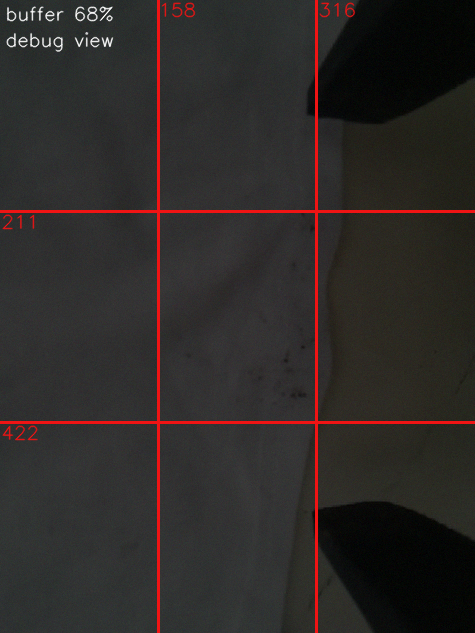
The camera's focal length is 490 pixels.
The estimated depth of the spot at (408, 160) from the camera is 17.7 cm.
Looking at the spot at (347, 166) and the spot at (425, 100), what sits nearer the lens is the spot at (425, 100).
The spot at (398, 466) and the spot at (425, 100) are 13.4 cm apart.
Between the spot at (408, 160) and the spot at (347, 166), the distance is 3.5 cm.
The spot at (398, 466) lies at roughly 18.9 cm from the camera.
